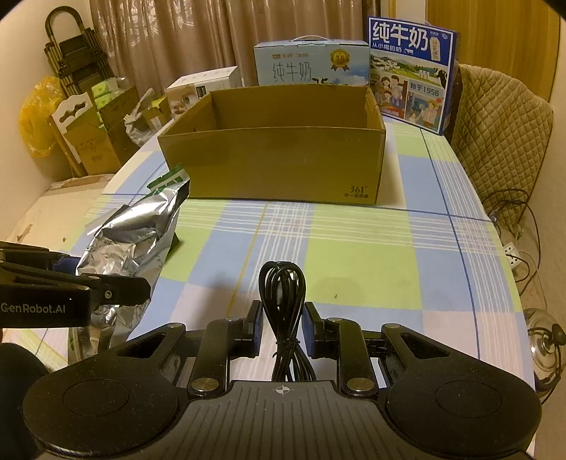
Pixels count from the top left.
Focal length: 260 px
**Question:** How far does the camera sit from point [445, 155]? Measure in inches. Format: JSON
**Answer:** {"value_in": 19.1}

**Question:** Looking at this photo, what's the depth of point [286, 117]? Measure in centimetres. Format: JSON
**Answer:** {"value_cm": 51.5}

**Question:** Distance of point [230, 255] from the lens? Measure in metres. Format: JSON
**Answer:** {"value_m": 0.360}

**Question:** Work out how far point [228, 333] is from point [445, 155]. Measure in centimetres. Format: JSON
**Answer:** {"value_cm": 59.8}

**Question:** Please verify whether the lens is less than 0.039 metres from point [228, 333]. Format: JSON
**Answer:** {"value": false}

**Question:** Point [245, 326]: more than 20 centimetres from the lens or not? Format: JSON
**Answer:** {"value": false}

